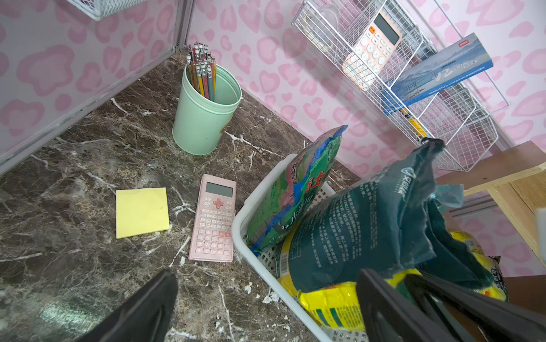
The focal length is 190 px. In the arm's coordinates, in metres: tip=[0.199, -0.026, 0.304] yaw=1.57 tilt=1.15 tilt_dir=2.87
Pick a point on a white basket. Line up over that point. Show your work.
White basket: at (247, 209)
Going straight down, the gripper lands at: (172, 302)
Error right in the image: about 0.072 m
Error up in the image: about 0.122 m
Image right, in the arm's axes = (cos(yaw), sin(yaw)) = (cos(1.57), sin(1.57)) = (0.001, 1.000)
Image up, in the arm's axes = (-sin(yaw), cos(yaw)) = (-1.000, 0.001)
Move = error right * image right + error up * image up = 0.072 * (0.001, 1.000) + 0.122 * (-1.000, 0.001) = (-0.122, 0.072) m
Goal = tip + move = (0.199, -0.026) + (-0.122, 0.072) = (0.077, 0.046) m
Distance to move = sqrt((-0.122)^2 + 0.072^2) = 0.142 m
Lined up before moving (within 0.02 m)? 0.142 >= 0.02, so no
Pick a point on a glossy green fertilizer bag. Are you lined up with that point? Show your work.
Glossy green fertilizer bag: at (287, 201)
Going straight down, the gripper lands at: (172, 302)
Error right in the image: about 0.101 m
Error up in the image: about 0.112 m
Image right, in the arm's axes = (cos(yaw), sin(yaw)) = (cos(1.57), sin(1.57)) = (0.001, 1.000)
Image up, in the arm's axes = (-sin(yaw), cos(yaw)) = (-1.000, 0.001)
Move = error right * image right + error up * image up = 0.101 * (0.001, 1.000) + 0.112 * (-1.000, 0.001) = (-0.112, 0.101) m
Goal = tip + move = (0.199, -0.026) + (-0.112, 0.101) = (0.087, 0.075) m
Distance to move = sqrt((-0.112)^2 + 0.101^2) = 0.151 m
Lined up (within 0.02 m)? 0.151 >= 0.02, so no
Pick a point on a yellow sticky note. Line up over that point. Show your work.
Yellow sticky note: at (141, 204)
Going straight down, the gripper lands at: (172, 302)
Error right in the image: about -0.088 m
Error up in the image: about 0.133 m
Image right, in the arm's axes = (cos(yaw), sin(yaw)) = (cos(1.57), sin(1.57)) = (0.001, 1.000)
Image up, in the arm's axes = (-sin(yaw), cos(yaw)) = (-1.000, 0.001)
Move = error right * image right + error up * image up = -0.088 * (0.001, 1.000) + 0.133 * (-1.000, 0.001) = (-0.133, -0.088) m
Goal = tip + move = (0.199, -0.026) + (-0.133, -0.088) = (0.066, -0.114) m
Distance to move = sqrt((-0.133)^2 + (-0.088)^2) = 0.159 m
Lined up before moving (within 0.02 m)? 0.159 >= 0.02, so no
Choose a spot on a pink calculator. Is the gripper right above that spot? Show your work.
Pink calculator: at (211, 247)
Going straight down, the gripper lands at: (172, 302)
Error right in the image: about 0.044 m
Error up in the image: about 0.080 m
Image right, in the arm's axes = (cos(yaw), sin(yaw)) = (cos(1.57), sin(1.57)) = (0.001, 1.000)
Image up, in the arm's axes = (-sin(yaw), cos(yaw)) = (-1.000, 0.001)
Move = error right * image right + error up * image up = 0.044 * (0.001, 1.000) + 0.080 * (-1.000, 0.001) = (-0.080, 0.044) m
Goal = tip + move = (0.199, -0.026) + (-0.080, 0.044) = (0.119, 0.018) m
Distance to move = sqrt((-0.080)^2 + 0.044^2) = 0.091 m
Lined up (within 0.02 m)? 0.091 >= 0.02, so no
